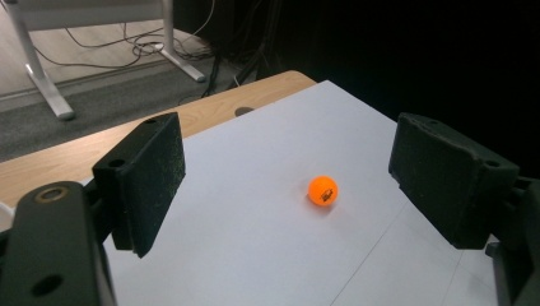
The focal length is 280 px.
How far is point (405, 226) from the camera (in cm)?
39.5
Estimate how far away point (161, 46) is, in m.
2.046
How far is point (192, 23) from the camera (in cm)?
188.3
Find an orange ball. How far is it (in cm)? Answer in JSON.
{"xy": [322, 189], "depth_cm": 36.3}
